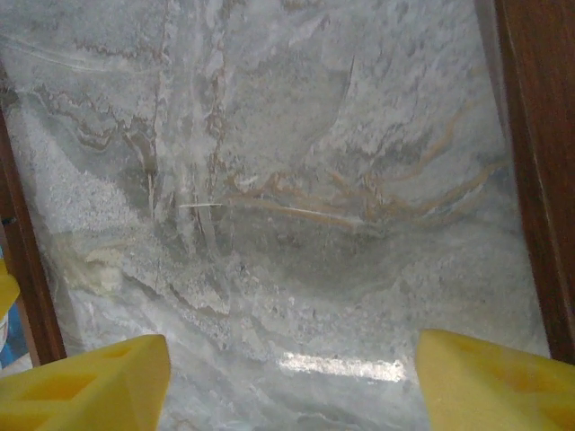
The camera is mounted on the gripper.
Input: Would you say the spot at (30, 27) or the spot at (529, 246) is farther from the camera?
Output: spot at (30, 27)
Input: Depth to the spot at (328, 270), please. Give it in centimetres.
Output: 12.9
Input: Say how far the spot at (447, 350) is from the spot at (529, 246). Give it in centimetres.
Output: 4.1
Input: Report the depth value at the spot at (193, 350). Give it in centimetres.
Output: 17.8
Input: Camera distance of the spot at (447, 350)? Give it in centimetres.
Output: 7.7
Input: Less than 4 centimetres from the camera: is that where the spot at (483, 83) is? (Y/N)
Output: N.
Input: Estimate the true distance between the spot at (328, 270) and the spot at (30, 27). Give it in centimetres.
Output: 23.5
